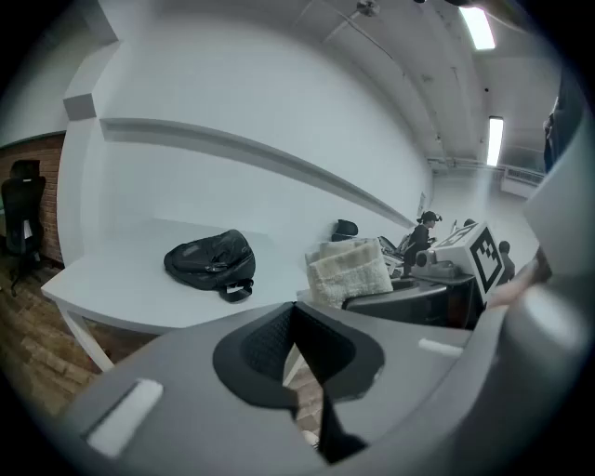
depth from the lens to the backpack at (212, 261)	43.1cm
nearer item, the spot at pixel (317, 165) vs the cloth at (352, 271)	the cloth at (352, 271)
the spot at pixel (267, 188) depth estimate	118.9cm
